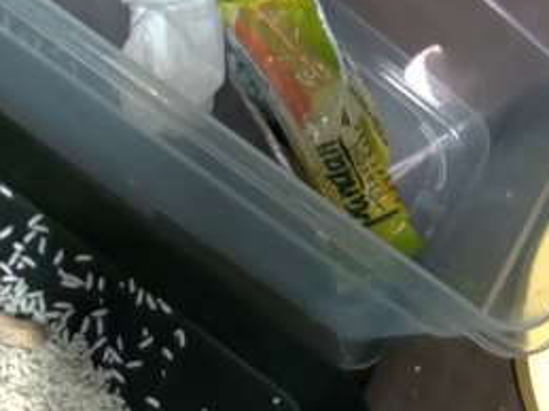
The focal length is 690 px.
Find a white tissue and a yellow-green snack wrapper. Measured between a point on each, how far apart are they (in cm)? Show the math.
White tissue: pixel (174, 43), depth ≈ 25.1 cm
Yellow-green snack wrapper: pixel (302, 87), depth ≈ 27.7 cm
Difference in the image plane ≈ 5.1 cm
Depth difference = 27.7 - 25.1 = 2.6 cm
Total distance = sqrt(difference in the image plane^2 + depth difference^2) = sqrt(5.1^2 + 2.6^2) = 5.7 cm
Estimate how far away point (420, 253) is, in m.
0.288
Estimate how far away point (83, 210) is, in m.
0.256
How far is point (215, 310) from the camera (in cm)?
26.5
